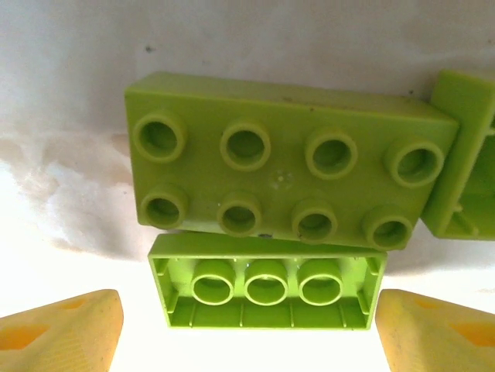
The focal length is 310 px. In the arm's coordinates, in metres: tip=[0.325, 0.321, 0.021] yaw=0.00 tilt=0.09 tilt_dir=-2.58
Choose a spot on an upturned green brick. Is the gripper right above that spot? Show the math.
Upturned green brick: pixel (267, 289)
Spot straight below the gripper: (249, 304)
Offset right in the picture ≈ 0.006 m
Offset up in the picture ≈ 0.005 m
Picture right, in the arm's axes = (cos(yaw), sin(yaw)) = (cos(0.00), sin(0.00)) = (1.000, 0.000)
Picture up, in the arm's axes = (-sin(yaw), cos(yaw)) = (0.000, 1.000)
Move = offset right * picture right + offset up * picture up = 0.006 * (1.000, 0.000) + 0.005 * (0.000, 1.000) = (0.006, 0.005) m
Goal = tip + move = (0.325, 0.321) + (0.006, 0.005) = (0.331, 0.326) m
Length of the move = sqrt(0.006^2 + 0.005^2) = 0.008 m
Lined up (within 0.02 m)? 0.008 < 0.02, so yes
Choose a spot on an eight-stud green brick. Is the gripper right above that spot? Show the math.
Eight-stud green brick: pixel (286, 186)
Spot straight below the gripper: (249, 304)
Offset right in the picture ≈ 0.008 m
Offset up in the picture ≈ 0.046 m
Picture right, in the arm's axes = (cos(yaw), sin(yaw)) = (cos(0.00), sin(0.00)) = (1.000, 0.000)
Picture up, in the arm's axes = (-sin(yaw), cos(yaw)) = (0.000, 1.000)
Move = offset right * picture right + offset up * picture up = 0.008 * (1.000, 0.000) + 0.046 * (0.000, 1.000) = (0.008, 0.046) m
Goal = tip + move = (0.325, 0.321) + (0.008, 0.046) = (0.333, 0.367) m
Length of the move = sqrt(0.008^2 + 0.046^2) = 0.047 m
Lined up (within 0.02 m)? 0.047 >= 0.02, so no
